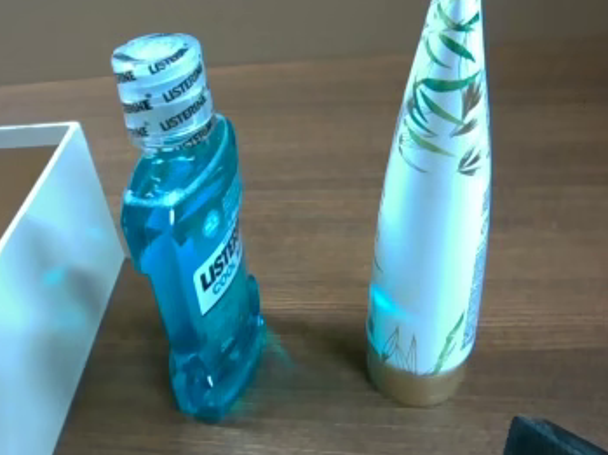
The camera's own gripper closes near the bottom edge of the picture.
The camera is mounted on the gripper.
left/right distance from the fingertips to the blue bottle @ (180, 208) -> My estimate is 2.5 cm left.
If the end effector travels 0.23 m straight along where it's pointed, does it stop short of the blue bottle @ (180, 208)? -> No.
